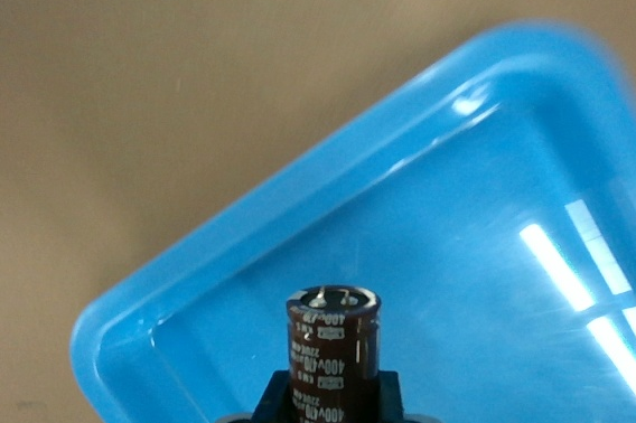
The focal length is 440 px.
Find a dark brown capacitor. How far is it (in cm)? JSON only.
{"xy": [330, 360], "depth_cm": 12.4}
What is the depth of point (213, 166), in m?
0.204
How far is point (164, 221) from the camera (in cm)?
21.4
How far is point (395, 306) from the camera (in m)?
0.202
